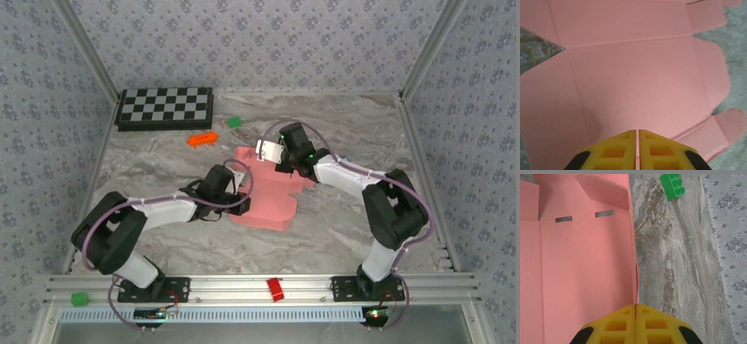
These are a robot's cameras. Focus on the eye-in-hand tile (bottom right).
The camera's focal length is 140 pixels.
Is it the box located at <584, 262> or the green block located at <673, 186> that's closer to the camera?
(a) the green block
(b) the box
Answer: b
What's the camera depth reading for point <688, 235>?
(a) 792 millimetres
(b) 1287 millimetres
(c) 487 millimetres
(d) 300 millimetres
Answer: d
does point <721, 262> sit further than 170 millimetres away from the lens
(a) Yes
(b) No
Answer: a
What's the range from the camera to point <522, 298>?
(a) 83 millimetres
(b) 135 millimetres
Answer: b
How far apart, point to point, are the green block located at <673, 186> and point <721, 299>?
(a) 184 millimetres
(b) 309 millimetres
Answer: b
